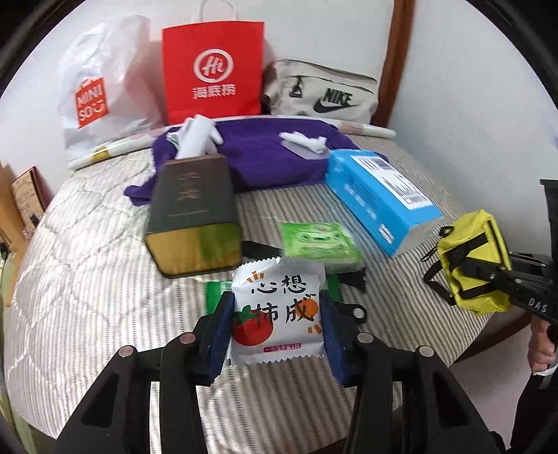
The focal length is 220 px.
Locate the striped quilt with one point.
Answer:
(87, 297)

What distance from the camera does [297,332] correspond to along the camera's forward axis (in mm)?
100

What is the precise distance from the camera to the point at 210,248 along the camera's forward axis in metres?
0.170

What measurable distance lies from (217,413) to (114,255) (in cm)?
19.7

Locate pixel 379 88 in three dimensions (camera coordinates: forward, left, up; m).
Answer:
(0.572, -0.383, 0.567)

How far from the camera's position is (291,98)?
438mm

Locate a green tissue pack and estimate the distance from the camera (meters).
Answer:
[319,244], 0.195 meters

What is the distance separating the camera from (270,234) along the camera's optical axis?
23.5 cm

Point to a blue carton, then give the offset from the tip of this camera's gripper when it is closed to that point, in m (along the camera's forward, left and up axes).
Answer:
[380, 199], offset (0.082, -0.116, 0.081)

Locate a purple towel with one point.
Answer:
[265,157]

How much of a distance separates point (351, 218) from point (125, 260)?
27.8 cm

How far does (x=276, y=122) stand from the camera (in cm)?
40.9

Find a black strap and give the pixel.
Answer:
(352,311)

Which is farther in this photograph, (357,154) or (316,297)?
(357,154)

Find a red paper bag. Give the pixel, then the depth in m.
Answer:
(213, 68), 0.341 m

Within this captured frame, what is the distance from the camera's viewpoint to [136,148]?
350 millimetres

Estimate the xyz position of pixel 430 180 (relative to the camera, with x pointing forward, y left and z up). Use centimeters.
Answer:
(40.5, -37.7, 14.9)

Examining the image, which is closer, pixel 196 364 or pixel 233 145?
pixel 196 364

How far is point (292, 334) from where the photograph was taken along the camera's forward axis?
0.099 meters

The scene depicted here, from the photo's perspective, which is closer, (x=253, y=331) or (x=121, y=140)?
(x=253, y=331)

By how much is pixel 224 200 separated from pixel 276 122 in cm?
32.9

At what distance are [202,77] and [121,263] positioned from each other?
0.417 m

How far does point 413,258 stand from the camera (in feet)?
0.757
